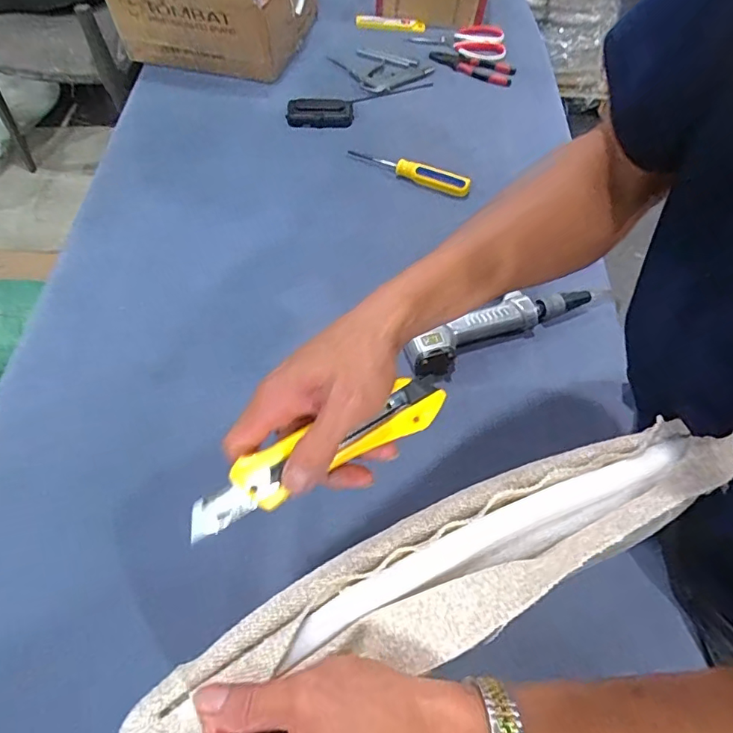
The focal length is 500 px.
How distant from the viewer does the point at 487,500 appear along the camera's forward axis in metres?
0.337

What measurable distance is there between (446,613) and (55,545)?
428 mm

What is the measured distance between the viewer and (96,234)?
2.244ft

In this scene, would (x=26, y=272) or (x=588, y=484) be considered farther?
(x=26, y=272)

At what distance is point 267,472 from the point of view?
294 mm

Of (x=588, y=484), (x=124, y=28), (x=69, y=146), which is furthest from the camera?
(x=69, y=146)

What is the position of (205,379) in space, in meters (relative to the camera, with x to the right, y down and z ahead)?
(-0.199, 0.014, 0.609)

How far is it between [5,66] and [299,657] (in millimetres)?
1943

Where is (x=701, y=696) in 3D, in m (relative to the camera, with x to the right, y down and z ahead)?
(0.168, 0.166, 0.266)

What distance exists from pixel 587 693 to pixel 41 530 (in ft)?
1.668

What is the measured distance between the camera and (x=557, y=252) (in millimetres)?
350

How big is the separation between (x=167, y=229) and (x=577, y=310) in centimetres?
57.8

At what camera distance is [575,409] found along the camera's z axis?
0.604m

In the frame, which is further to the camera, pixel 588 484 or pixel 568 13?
pixel 568 13

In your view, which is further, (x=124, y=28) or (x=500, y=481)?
(x=124, y=28)

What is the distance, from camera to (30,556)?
0.501m

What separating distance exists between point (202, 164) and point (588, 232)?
2.059 ft

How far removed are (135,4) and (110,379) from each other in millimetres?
652

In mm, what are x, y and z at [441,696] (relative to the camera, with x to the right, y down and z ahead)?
(37, 163, 257)

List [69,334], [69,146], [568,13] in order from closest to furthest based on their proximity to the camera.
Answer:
1. [69,334]
2. [568,13]
3. [69,146]

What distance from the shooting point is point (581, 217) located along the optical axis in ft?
1.134

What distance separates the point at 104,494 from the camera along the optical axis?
1.776 feet

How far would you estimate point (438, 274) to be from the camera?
1.039 ft
